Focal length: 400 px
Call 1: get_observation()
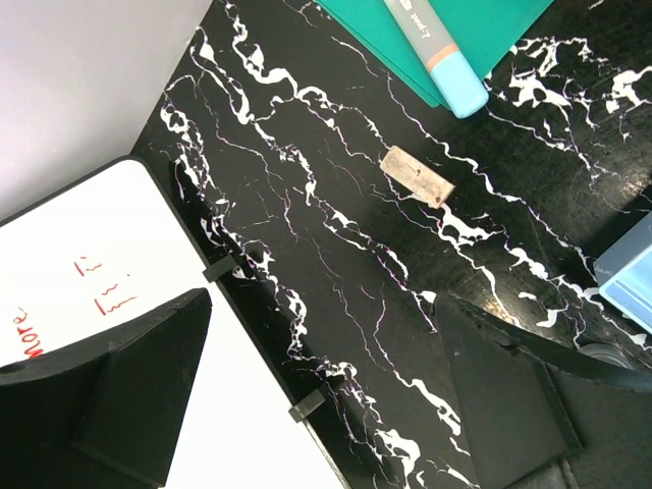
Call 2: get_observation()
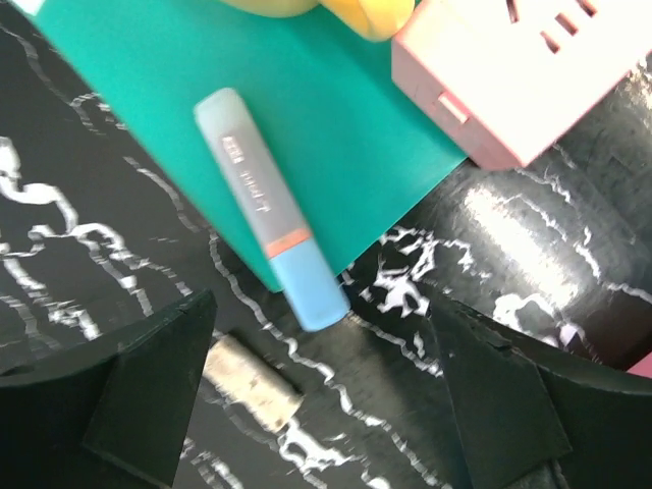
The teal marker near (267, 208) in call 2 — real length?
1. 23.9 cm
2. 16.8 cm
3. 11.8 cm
3.
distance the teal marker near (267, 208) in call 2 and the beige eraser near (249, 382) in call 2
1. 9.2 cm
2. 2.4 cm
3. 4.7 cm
1.
